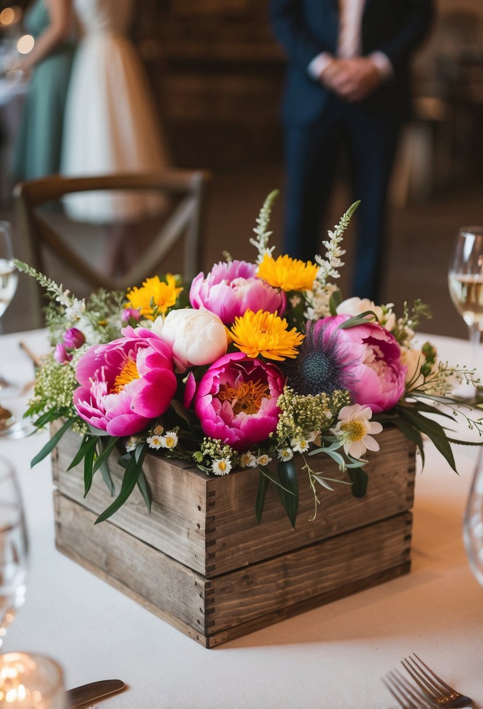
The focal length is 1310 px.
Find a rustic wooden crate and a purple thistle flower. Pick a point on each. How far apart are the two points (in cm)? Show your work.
Rustic wooden crate: pixel (229, 541), depth ≈ 117.4 cm
Purple thistle flower: pixel (320, 363), depth ≈ 118.6 cm
Difference across the image ≈ 18.0 cm
Depth difference = 118.6 − 117.4 = 1.2 cm
Distance = √(difference across the image² + depth difference²) = √(18.0² + 1.2²) = 18.0 cm
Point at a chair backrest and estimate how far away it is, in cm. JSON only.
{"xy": [154, 252], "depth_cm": 254.3}
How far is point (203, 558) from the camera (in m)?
1.16
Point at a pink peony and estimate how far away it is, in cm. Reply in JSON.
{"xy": [124, 382], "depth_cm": 117.0}
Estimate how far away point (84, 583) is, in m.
1.26
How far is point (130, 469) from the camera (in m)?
1.18
